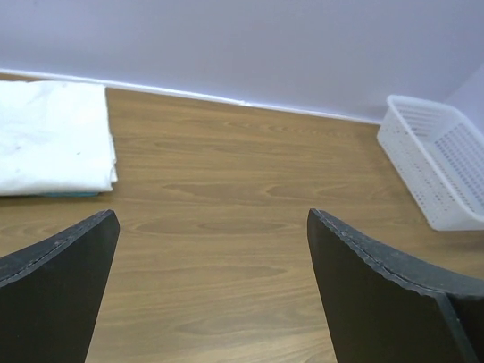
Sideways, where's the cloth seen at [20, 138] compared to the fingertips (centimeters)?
left by 27.6 cm
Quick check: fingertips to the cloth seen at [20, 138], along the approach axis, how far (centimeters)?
around 26.3 cm
